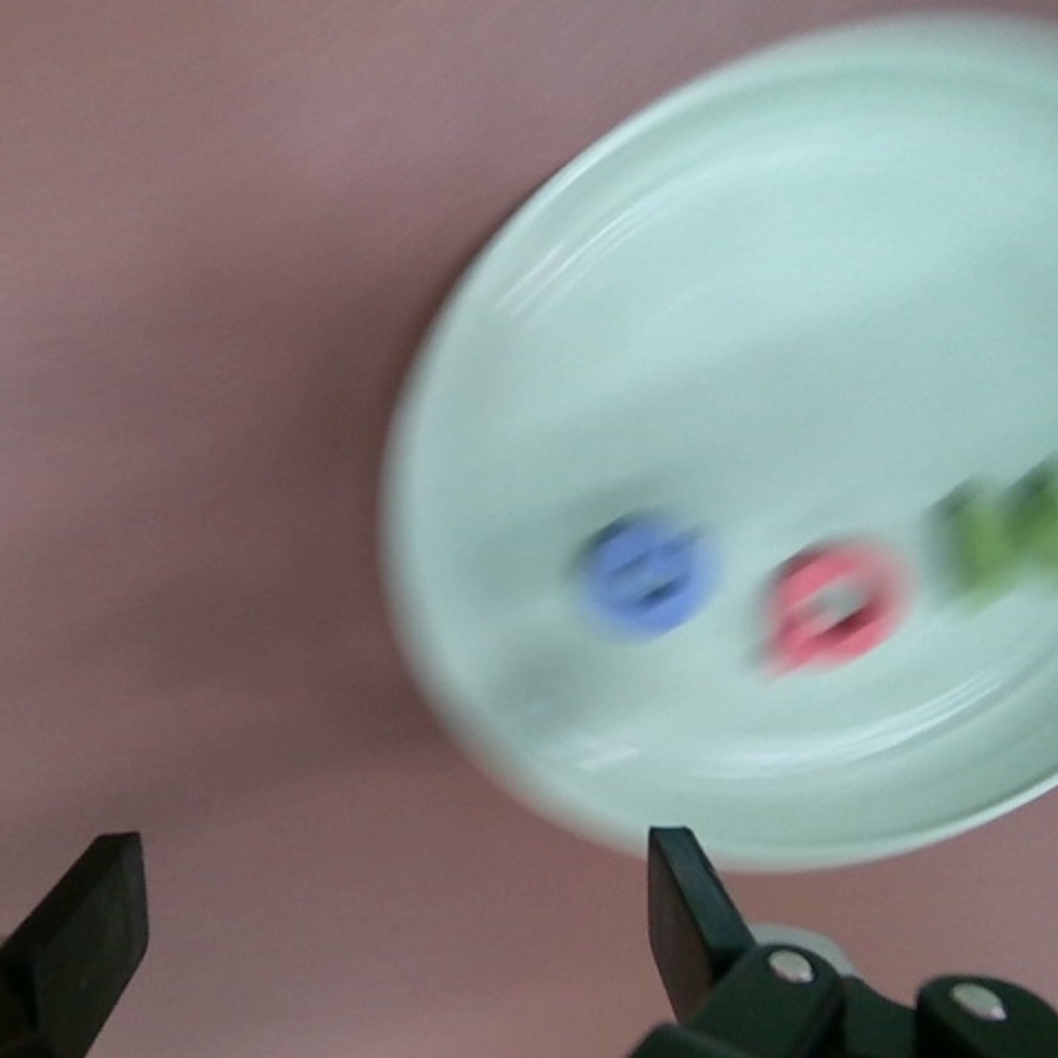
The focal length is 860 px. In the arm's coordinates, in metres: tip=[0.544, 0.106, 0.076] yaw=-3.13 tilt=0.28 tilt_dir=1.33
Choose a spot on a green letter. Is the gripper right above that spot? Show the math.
Green letter: pixel (1017, 530)
Where the gripper would land: (430, 637)
Error right in the picture: about 0.149 m
Error up in the picture: about 0.035 m
Picture right, in the arm's axes = (cos(yaw), sin(yaw)) = (cos(-3.13), sin(-3.13)) = (-1.000, -0.012)
Picture up, in the arm's axes = (-sin(yaw), cos(yaw)) = (0.012, -1.000)
Move = error right * picture right + error up * picture up = 0.149 * (-1.000, -0.012) + 0.035 * (0.012, -1.000) = (-0.149, -0.037) m
Goal = tip + move = (0.544, 0.106) + (-0.149, -0.037) = (0.395, 0.069) m
Distance to move = sqrt((-0.149)^2 + (-0.037)^2) = 0.154 m
Lined up (within 0.02 m)? 0.154 >= 0.02, so no
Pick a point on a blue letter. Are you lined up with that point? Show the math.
Blue letter: pixel (646, 574)
Where the gripper would land: (430, 637)
Error right in the picture: about 0.056 m
Error up in the picture: about 0.024 m
Picture right, in the arm's axes = (cos(yaw), sin(yaw)) = (cos(-3.13), sin(-3.13)) = (-1.000, -0.012)
Picture up, in the arm's axes = (-sin(yaw), cos(yaw)) = (0.012, -1.000)
Move = error right * picture right + error up * picture up = 0.056 * (-1.000, -0.012) + 0.024 * (0.012, -1.000) = (-0.056, -0.025) m
Goal = tip + move = (0.544, 0.106) + (-0.056, -0.025) = (0.488, 0.081) m
Distance to move = sqrt((-0.056)^2 + (-0.025)^2) = 0.061 m
Lined up (within 0.02 m)? 0.061 >= 0.02, so no
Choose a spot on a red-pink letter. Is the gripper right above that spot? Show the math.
Red-pink letter: pixel (832, 607)
Where the gripper would land: (430, 637)
Error right in the picture: about 0.106 m
Error up in the picture: about 0.014 m
Picture right, in the arm's axes = (cos(yaw), sin(yaw)) = (cos(-3.13), sin(-3.13)) = (-1.000, -0.012)
Picture up, in the arm's axes = (-sin(yaw), cos(yaw)) = (0.012, -1.000)
Move = error right * picture right + error up * picture up = 0.106 * (-1.000, -0.012) + 0.014 * (0.012, -1.000) = (-0.106, -0.015) m
Goal = tip + move = (0.544, 0.106) + (-0.106, -0.015) = (0.438, 0.091) m
Distance to move = sqrt((-0.106)^2 + (-0.015)^2) = 0.107 m
Lined up (within 0.02 m)? 0.107 >= 0.02, so no
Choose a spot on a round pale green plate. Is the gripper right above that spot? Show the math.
Round pale green plate: pixel (492, 726)
Where the gripper would land: (430, 637)
Error right in the picture: about 0.018 m
Error up in the picture: about -0.010 m
Picture right, in the arm's axes = (cos(yaw), sin(yaw)) = (cos(-3.13), sin(-3.13)) = (-1.000, -0.012)
Picture up, in the arm's axes = (-sin(yaw), cos(yaw)) = (0.012, -1.000)
Move = error right * picture right + error up * picture up = 0.018 * (-1.000, -0.012) + (-0.010) * (0.012, -1.000) = (-0.018, 0.010) m
Goal = tip + move = (0.544, 0.106) + (-0.018, 0.010) = (0.526, 0.116) m
Distance to move = sqrt((-0.018)^2 + 0.010^2) = 0.021 m
Lined up (within 0.02 m)? 0.021 >= 0.02, so no
